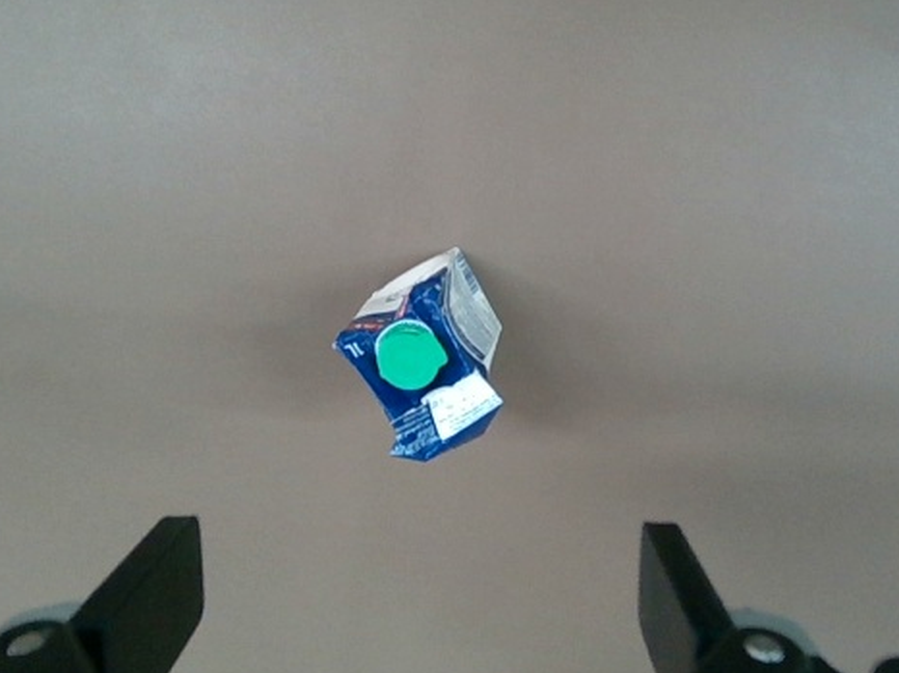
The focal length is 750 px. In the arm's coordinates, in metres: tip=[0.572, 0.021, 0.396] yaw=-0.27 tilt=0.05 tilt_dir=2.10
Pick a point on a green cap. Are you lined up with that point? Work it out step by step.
Green cap: pixel (409, 353)
Where the gripper would land: (467, 351)
Gap right in the image ≈ -0.028 m
Gap up in the image ≈ 0.001 m
Image right, in the arm's axes = (cos(yaw), sin(yaw)) = (cos(-0.27), sin(-0.27)) = (0.964, -0.267)
Image up, in the arm's axes = (-sin(yaw), cos(yaw)) = (0.267, 0.964)
Move = gap right × image right + gap up × image up = -0.028 × (0.964, -0.267) + 0.001 × (0.267, 0.964) = (-0.027, 0.008) m
Goal = tip + move = (0.572, 0.021) + (-0.027, 0.008) = (0.545, 0.029) m
Length of the move = √((-0.027)² + 0.008²) = 0.028 m
Lined up (within 0.02 m)? 0.028 ≥ 0.02, so no
